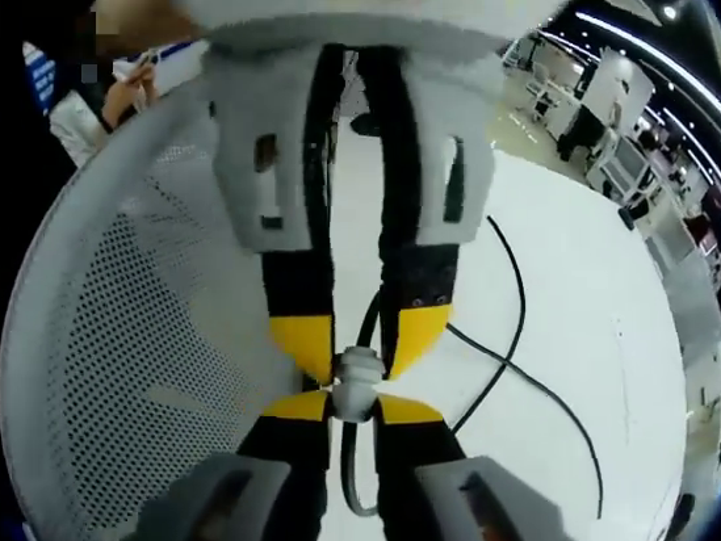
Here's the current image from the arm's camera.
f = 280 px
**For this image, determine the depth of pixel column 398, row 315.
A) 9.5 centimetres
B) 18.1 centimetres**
A) 9.5 centimetres

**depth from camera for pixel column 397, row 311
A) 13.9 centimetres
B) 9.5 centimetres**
B) 9.5 centimetres

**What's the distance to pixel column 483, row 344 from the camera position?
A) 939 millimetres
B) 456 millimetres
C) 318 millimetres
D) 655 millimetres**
C) 318 millimetres

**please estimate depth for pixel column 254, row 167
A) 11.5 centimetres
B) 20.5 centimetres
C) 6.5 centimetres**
C) 6.5 centimetres

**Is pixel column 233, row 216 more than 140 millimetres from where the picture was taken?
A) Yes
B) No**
B) No

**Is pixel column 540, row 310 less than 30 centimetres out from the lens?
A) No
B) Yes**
A) No

